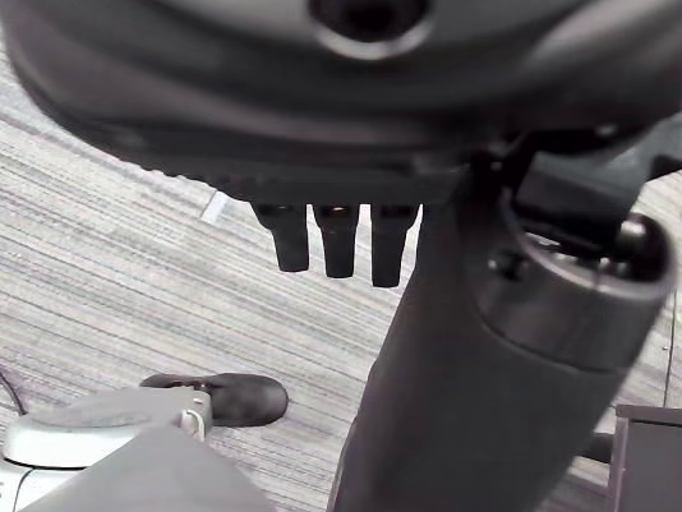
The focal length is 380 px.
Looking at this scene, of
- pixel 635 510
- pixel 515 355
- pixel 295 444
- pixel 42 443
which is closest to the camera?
pixel 515 355

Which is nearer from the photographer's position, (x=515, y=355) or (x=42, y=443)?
(x=515, y=355)

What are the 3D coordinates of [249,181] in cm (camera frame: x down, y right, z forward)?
(-1.2, -1.5, 6.6)

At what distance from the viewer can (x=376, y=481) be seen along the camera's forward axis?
82 mm

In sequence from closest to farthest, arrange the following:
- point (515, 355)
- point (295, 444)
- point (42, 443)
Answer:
point (515, 355), point (42, 443), point (295, 444)

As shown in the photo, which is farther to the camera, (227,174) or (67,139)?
(67,139)

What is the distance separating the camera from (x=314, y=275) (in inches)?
22.73

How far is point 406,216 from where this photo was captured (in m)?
0.113

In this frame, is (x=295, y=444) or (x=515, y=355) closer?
(x=515, y=355)

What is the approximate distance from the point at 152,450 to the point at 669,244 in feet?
0.564

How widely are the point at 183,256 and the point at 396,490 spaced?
0.511m

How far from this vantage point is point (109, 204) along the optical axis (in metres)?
0.530

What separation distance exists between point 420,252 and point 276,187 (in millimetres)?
28

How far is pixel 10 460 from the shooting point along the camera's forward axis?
216 millimetres

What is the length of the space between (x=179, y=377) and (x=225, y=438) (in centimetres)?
10.2

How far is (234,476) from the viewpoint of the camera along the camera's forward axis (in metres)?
0.141

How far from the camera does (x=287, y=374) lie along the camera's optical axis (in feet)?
1.758

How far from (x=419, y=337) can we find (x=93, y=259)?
549mm

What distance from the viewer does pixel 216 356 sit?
1.692 ft

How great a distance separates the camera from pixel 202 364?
20.09 inches

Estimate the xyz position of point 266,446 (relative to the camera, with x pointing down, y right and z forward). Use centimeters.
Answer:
(25.6, -10.0, 51.0)

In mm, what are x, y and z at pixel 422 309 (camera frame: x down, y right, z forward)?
(10, 15, 67)

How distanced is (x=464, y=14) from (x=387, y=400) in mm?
64
